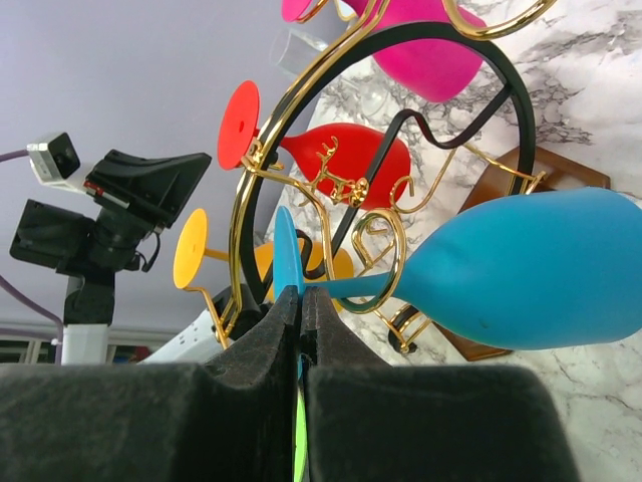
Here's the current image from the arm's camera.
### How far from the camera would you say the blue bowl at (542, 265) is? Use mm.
Somewhere near 165 millimeters.

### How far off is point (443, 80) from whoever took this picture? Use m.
Its depth is about 0.354 meters.

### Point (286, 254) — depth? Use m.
Point (286, 254) sits about 0.169 meters away.

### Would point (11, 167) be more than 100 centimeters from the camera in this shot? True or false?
false

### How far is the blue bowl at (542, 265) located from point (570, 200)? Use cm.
The distance is about 4.5 centimeters.

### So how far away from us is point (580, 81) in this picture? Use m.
Looks like 0.374 meters.

